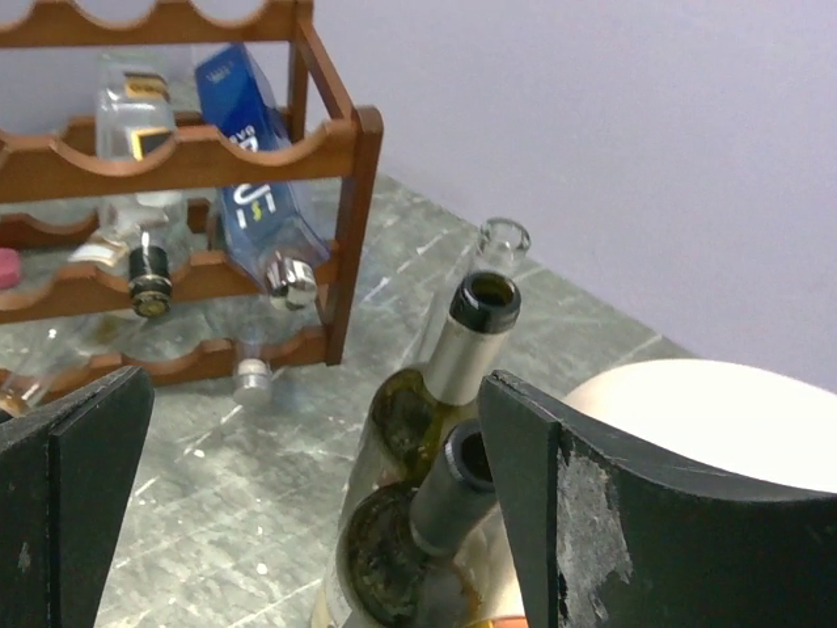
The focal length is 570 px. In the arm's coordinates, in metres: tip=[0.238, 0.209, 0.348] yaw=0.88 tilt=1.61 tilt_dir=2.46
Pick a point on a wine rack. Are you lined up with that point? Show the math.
Wine rack: at (26, 168)
Spot straight below the gripper: below the picture
Error right in the picture ≈ -0.170 m
Error up in the picture ≈ 0.199 m
Picture right, in the arm's axes = (cos(yaw), sin(yaw)) = (cos(0.88), sin(0.88)) = (0.637, 0.771)
Picture up, in the arm's axes = (-sin(yaw), cos(yaw)) = (-0.771, 0.637)
Move = error right * picture right + error up * picture up = -0.170 * (0.637, 0.771) + 0.199 * (-0.771, 0.637) = (-0.262, -0.004) m
Target = tip + move = (0.238, 0.209) + (-0.262, -0.004) = (-0.024, 0.205) m
Length of the move = sqrt((-0.262)^2 + (-0.004)^2) = 0.262 m
Lined up (within 0.02 m)? 0.262 >= 0.02, so no
